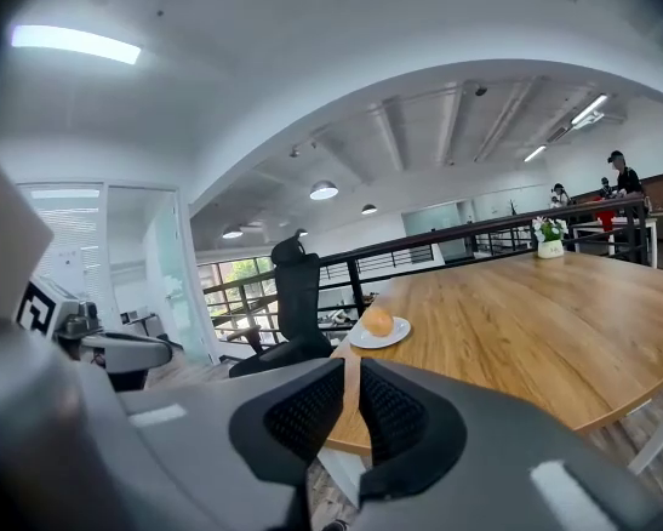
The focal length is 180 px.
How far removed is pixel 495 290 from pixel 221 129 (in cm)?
276.8

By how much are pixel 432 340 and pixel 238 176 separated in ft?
7.554

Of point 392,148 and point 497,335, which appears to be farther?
point 392,148

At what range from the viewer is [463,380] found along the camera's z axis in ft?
0.639

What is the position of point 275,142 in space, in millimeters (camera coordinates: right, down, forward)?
(-529, -1116, 1477)

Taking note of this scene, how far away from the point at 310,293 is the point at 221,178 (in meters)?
1.783

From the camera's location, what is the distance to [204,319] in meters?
2.045

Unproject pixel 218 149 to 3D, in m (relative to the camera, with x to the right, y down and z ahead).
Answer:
(-1.319, -1.314, 1.759)

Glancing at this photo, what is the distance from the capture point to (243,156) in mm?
1585

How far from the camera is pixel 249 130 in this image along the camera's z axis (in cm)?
151.7

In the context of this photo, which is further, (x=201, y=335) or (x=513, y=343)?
(x=201, y=335)

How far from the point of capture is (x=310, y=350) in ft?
2.859

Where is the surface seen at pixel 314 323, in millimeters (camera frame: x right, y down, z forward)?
(-96, 315, 977)

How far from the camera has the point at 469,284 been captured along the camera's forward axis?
55.9 centimetres

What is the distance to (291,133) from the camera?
140.8 centimetres

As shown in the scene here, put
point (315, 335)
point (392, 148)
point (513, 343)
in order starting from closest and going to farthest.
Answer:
point (513, 343) < point (315, 335) < point (392, 148)

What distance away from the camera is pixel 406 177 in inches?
213.66

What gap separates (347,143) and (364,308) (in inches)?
164.00

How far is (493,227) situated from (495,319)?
2.728 ft

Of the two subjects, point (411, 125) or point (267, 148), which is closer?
point (267, 148)

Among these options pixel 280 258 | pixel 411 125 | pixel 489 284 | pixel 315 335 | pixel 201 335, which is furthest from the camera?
pixel 411 125

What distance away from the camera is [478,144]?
11.807 ft

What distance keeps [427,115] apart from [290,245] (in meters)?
4.210
